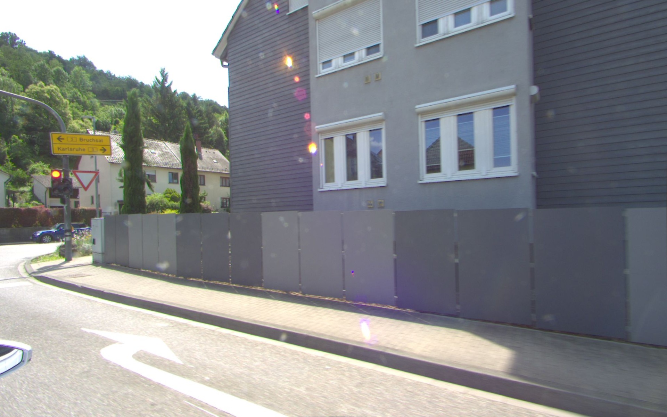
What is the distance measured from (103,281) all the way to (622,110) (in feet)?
35.4

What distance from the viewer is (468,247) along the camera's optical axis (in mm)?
4584

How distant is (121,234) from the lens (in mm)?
9858

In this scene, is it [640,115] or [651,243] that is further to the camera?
[640,115]

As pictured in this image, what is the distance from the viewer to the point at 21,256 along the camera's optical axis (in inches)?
555

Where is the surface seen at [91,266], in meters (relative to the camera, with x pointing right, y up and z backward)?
(-6.96, -1.43, -9.80)

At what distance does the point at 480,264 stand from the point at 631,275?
152 cm

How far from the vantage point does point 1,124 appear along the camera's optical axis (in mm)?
56258

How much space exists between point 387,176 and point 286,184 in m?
4.10

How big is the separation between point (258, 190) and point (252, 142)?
1546 mm

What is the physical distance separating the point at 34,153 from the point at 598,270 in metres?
78.2

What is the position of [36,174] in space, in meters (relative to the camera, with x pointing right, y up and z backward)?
(-41.07, 5.33, -47.06)

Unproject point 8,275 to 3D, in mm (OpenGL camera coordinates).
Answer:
(-8853, -1577, -9277)

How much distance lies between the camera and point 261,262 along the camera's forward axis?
21.6 feet

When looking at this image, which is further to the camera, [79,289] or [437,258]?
[79,289]

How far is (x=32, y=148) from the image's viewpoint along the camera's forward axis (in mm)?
58859

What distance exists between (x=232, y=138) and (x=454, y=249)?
30.1 ft

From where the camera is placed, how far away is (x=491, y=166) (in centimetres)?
618

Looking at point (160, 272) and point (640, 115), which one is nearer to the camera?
point (640, 115)

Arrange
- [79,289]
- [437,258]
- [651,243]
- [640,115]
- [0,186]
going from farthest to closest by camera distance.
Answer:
[0,186] > [79,289] > [640,115] > [437,258] > [651,243]

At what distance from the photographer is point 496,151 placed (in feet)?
20.2

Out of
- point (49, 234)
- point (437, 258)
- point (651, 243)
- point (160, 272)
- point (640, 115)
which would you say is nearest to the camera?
point (651, 243)

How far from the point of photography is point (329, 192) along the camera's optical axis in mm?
8030
